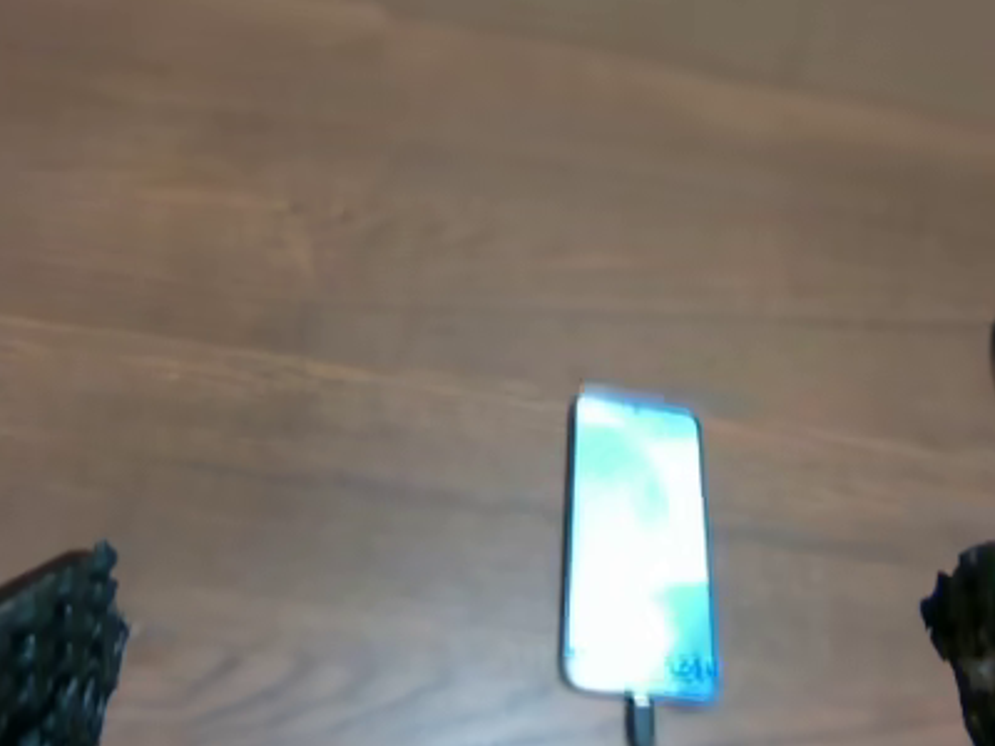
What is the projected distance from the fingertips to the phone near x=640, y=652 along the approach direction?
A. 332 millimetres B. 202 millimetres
B. 202 millimetres
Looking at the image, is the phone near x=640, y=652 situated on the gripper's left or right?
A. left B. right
B. right
